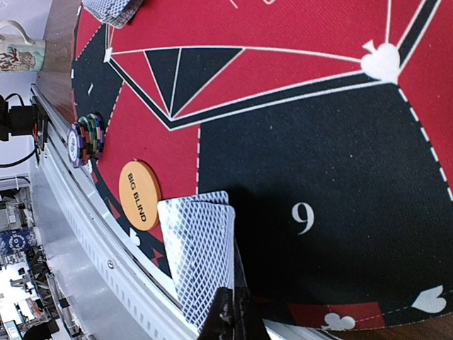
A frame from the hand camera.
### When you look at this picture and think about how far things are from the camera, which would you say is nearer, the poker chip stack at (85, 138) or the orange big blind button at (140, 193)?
Should be the orange big blind button.

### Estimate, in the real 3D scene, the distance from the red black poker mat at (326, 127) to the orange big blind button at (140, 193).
My estimate is 121 mm.

